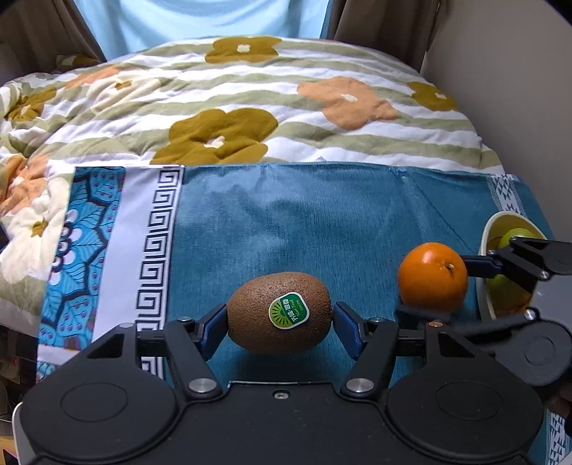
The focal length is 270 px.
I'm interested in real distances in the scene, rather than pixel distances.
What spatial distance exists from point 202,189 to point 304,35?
1403 mm

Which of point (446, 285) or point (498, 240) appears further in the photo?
point (498, 240)

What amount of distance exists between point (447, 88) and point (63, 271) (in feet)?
4.797

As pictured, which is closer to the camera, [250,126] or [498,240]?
[498,240]

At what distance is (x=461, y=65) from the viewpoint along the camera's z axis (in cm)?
77.2

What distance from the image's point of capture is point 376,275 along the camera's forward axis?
0.216 metres

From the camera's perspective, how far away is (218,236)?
221mm

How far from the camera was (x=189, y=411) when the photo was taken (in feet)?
0.172

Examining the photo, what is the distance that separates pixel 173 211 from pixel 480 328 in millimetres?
253

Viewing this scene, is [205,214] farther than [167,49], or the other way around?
[167,49]

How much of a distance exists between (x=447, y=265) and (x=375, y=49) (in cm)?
128.2

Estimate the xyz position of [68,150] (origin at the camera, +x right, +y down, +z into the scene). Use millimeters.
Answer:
(-605, -278, 536)

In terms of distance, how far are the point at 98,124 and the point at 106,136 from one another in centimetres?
7.7

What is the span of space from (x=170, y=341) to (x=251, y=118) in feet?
1.983

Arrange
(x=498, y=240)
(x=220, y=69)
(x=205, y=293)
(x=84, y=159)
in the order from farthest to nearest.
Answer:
1. (x=220, y=69)
2. (x=84, y=159)
3. (x=498, y=240)
4. (x=205, y=293)

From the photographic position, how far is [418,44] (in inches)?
36.90

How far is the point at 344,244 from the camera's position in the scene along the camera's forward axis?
227mm

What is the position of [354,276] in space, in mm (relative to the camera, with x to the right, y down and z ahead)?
(60, 23, 214)

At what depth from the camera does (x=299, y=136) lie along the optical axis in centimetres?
57.6

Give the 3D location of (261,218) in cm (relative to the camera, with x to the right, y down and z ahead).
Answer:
(-1.8, -2.6, 23.3)

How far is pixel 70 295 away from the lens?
178 mm

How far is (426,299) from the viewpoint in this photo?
6.83 inches

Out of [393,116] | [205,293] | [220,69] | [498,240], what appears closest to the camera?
[205,293]
